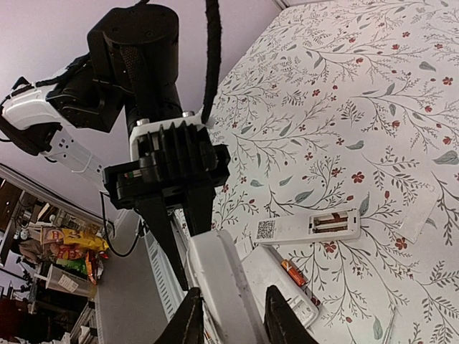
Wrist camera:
Is the gripper's horizontal pixel coordinate smaller or larger than the orange battery at (x=287, y=265)'s, when x is measured from the left edge of the camera image?
=> Smaller
If the camera swivels sideways, in which direction, right or left, is the small white battery cover at (x=419, y=211) lost before it is ever centred?
=> Left
Would shifting the gripper to the left, as the camera sees it, shrink its sideways misalignment with the orange battery at (x=287, y=265)?
=> No
